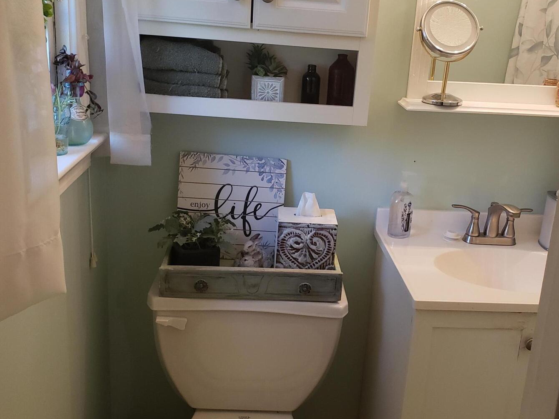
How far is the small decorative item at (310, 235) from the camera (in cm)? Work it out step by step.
Opposite edges: (295, 207), (295, 268)
Actual size ~ 16.0 cm
Size in the image = 268 - 207 = 61 px
Focal length ~ 630 px
Depth = focal length * actual size / size in the image = 630 * 16.0 / 61 = 165.2 cm
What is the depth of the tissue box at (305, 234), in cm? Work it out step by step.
Opposite edges: (276, 238), (336, 238)
Actual size ~ 15.9 cm
Size in the image = 336 - 276 = 60 px
Depth = focal length * actual size / size in the image = 630 * 15.9 / 60 = 166.9 cm
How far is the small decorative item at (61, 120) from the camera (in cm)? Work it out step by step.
Opposite edges: (58, 88), (64, 155)
Actual size ~ 13.8 cm
Size in the image = sqrt((64 - 58)**2 + (155 - 88)**2) = 67 px
Depth = focal length * actual size / size in the image = 630 * 13.8 / 67 = 129.8 cm
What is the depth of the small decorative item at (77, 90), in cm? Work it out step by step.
Opposite edges: (76, 54), (77, 146)
Actual size ~ 20.0 cm
Size in the image = sqrt((77 - 76)**2 + (146 - 54)**2) = 92 px
Depth = focal length * actual size / size in the image = 630 * 20.0 / 92 = 137.0 cm
